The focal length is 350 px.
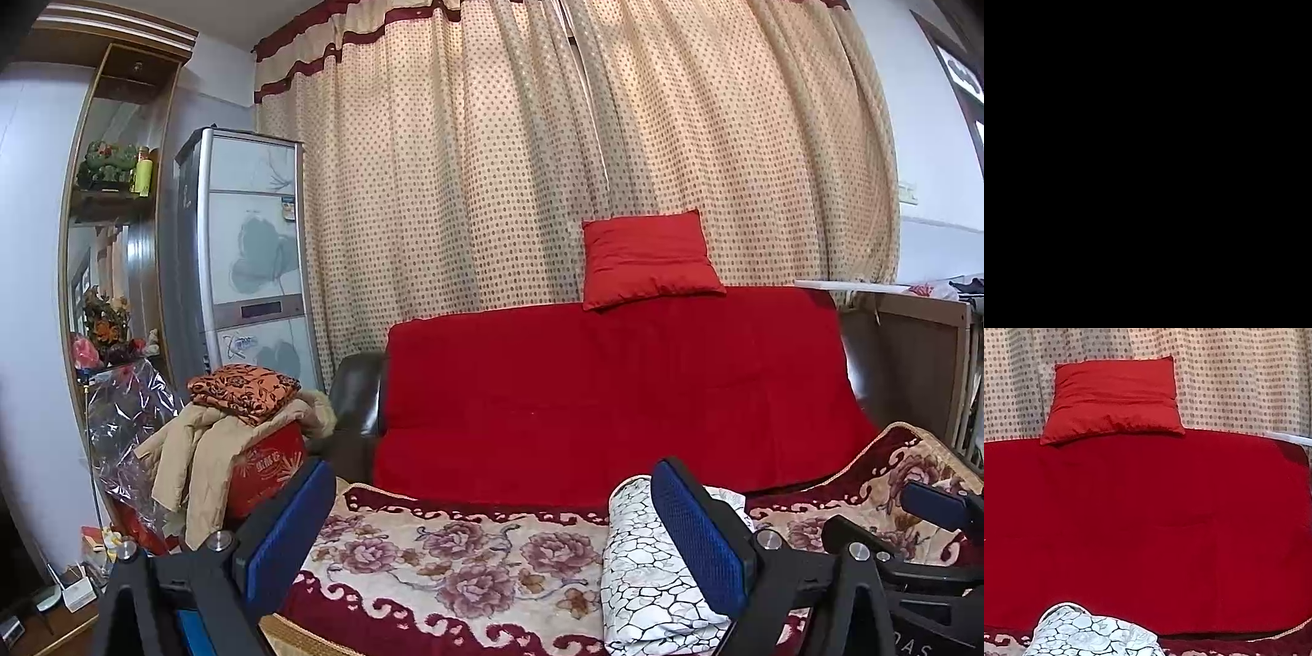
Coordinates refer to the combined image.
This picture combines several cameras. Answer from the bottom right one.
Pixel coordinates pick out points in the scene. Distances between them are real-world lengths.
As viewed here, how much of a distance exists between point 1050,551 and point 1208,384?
80.3cm

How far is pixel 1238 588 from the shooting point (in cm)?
81.7

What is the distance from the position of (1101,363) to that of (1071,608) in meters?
0.856

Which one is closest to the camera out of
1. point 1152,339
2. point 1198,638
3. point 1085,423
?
point 1198,638

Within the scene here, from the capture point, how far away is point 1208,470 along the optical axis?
94.0 centimetres

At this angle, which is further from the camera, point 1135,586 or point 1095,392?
point 1095,392

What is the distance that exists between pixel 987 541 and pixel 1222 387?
0.941m

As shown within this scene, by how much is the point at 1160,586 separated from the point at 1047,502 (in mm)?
379

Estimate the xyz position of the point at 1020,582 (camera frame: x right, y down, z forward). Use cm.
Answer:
(-32.1, 22.8, 81.7)

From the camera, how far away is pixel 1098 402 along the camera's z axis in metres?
1.037

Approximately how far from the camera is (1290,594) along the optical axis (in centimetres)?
81.9

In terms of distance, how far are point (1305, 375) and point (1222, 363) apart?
32.7 centimetres

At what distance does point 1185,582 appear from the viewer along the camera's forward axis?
822mm

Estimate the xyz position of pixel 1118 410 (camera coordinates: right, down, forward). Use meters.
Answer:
(-0.077, -0.238, 1.004)

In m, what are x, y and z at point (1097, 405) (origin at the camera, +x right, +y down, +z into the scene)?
(-0.140, -0.264, 1.025)

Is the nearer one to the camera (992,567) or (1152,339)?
(992,567)

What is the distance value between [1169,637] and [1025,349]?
104.2cm

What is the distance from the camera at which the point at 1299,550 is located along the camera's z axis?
2.944 feet

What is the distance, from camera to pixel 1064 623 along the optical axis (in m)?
0.601

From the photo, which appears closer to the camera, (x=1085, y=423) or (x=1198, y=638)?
(x=1198, y=638)

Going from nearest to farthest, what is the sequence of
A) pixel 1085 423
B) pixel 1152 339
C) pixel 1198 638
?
pixel 1198 638 → pixel 1085 423 → pixel 1152 339

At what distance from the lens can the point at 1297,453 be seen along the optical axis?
102.2cm

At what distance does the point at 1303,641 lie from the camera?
721mm
